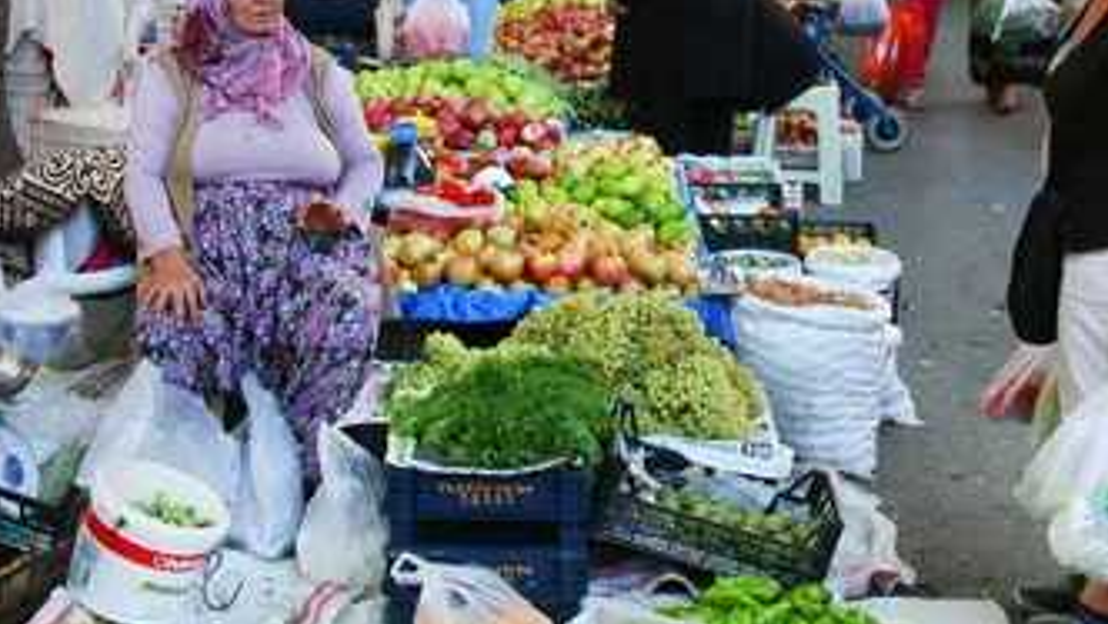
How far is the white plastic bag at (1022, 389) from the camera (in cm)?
504.7
